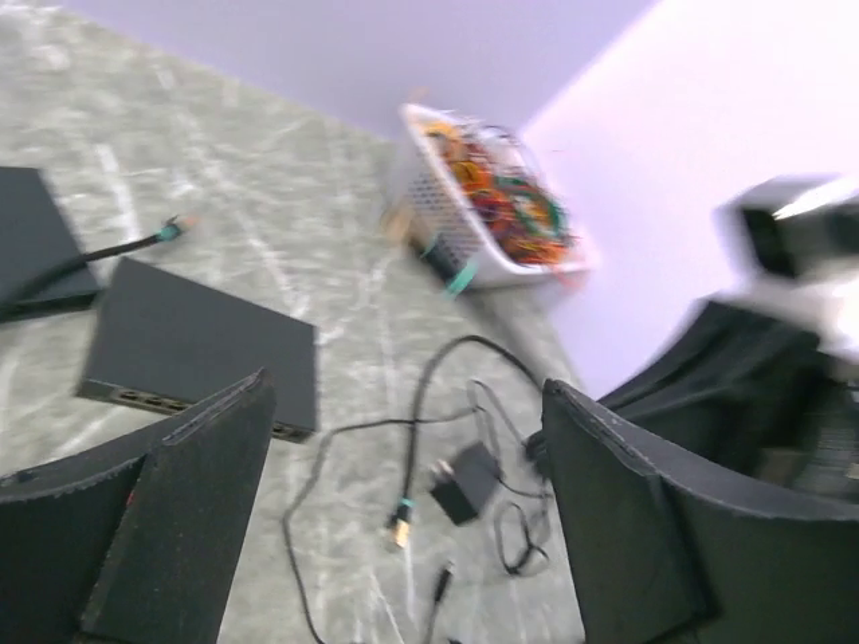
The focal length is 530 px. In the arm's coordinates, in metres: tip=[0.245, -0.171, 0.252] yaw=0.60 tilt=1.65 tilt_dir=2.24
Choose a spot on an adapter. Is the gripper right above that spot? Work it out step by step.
Adapter: at (463, 482)
Spot straight below the gripper: (117, 598)
Gap right in the image ≈ 0.232 m
Gap up in the image ≈ 0.141 m
Image right, in the arm's axes = (cos(yaw), sin(yaw)) = (cos(0.60), sin(0.60)) = (0.825, 0.565)
Image up, in the arm's axes = (-sin(yaw), cos(yaw)) = (-0.565, 0.825)
Move = gap right × image right + gap up × image up = 0.232 × (0.825, 0.565) + 0.141 × (-0.565, 0.825) = (0.112, 0.247) m
Goal = tip + move = (0.245, -0.171) + (0.112, 0.247) = (0.357, 0.076) m
Distance to move = √(0.112² + 0.247²) = 0.271 m
Lined up (within 0.02 m)? 0.271 ≥ 0.02, so no
